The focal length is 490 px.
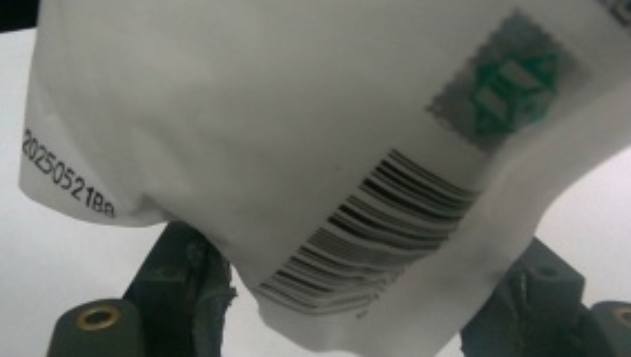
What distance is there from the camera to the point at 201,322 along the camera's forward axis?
0.241 ft

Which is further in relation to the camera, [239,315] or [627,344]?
[239,315]

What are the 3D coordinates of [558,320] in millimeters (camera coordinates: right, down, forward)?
(36, 21, 72)

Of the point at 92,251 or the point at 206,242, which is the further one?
the point at 92,251

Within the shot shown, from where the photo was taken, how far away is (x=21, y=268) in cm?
16.3

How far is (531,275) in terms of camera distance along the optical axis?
0.237ft

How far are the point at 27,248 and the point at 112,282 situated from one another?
0.119 ft

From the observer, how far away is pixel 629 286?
205 mm

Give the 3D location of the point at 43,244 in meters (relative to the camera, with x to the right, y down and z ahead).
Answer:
(-0.101, 0.024, 0.174)

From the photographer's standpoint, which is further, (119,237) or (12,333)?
(119,237)

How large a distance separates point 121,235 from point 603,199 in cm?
23.9

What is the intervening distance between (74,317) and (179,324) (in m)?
0.015

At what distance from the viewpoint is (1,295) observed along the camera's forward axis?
15.2 cm

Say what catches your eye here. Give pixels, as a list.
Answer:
- bag [313,103]

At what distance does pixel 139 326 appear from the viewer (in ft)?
0.212

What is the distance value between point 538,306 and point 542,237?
17.0 cm

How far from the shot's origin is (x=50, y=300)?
0.155 meters

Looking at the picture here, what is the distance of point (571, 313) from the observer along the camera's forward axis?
0.071m
